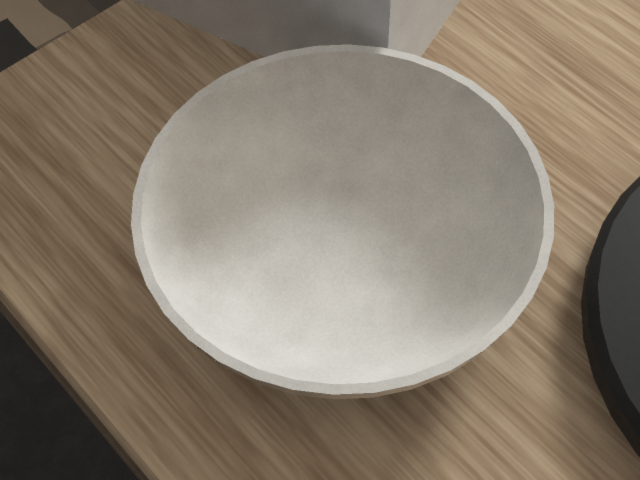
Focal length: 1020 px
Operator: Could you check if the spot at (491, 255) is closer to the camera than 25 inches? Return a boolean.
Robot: True
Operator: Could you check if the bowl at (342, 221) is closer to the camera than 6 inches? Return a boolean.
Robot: False
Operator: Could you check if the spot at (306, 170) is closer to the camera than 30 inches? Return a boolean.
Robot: True
